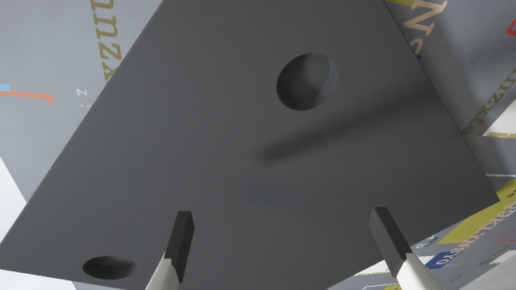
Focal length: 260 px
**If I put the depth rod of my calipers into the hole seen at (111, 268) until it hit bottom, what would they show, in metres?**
0.008 m

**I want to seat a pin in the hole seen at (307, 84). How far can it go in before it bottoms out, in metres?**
0.007 m

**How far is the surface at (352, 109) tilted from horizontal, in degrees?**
0 degrees

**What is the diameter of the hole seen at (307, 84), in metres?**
0.022 m

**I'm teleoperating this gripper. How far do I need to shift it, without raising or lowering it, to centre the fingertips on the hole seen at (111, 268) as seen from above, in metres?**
0.111 m

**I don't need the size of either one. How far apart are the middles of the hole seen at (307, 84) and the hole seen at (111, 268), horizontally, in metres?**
0.146 m

